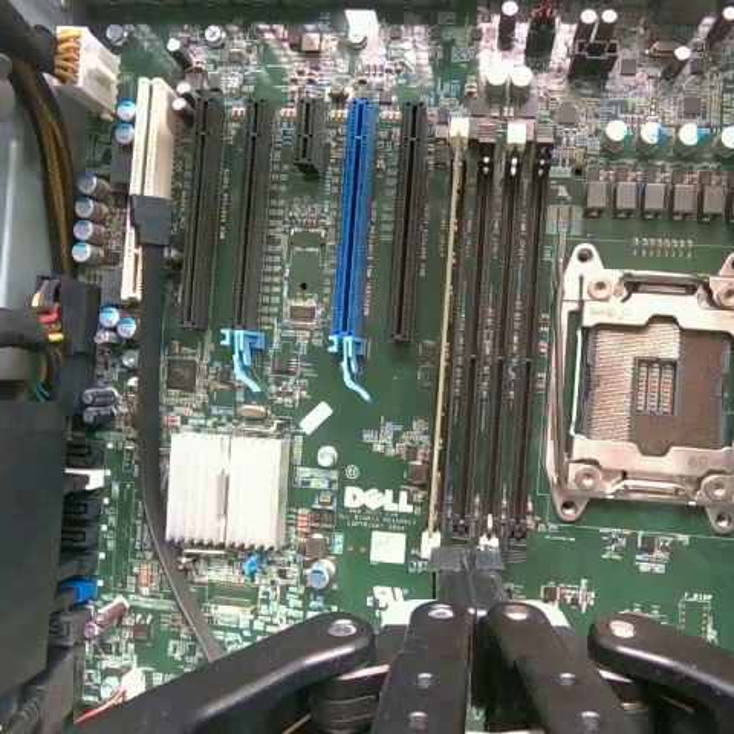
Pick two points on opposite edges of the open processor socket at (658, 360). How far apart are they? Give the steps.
Actual size ≈ 8.3 cm
Endpoints: (650, 501), (663, 273)
Size in pixels = √((663 - 650)² + (501 - 273)²) = 228 px
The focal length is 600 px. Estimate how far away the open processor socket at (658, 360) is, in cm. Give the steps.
Distance from the camera = focal length · actual size / size in pixels = 600 · 8.3 / 228 = 21.8 cm
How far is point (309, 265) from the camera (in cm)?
23.5
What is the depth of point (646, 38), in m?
0.226
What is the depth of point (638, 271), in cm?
22.1
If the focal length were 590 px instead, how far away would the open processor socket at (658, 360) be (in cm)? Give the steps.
Distance from the camera = focal length · actual size / size in pixels = 590 · 8.3 / 228 = 21.5 cm
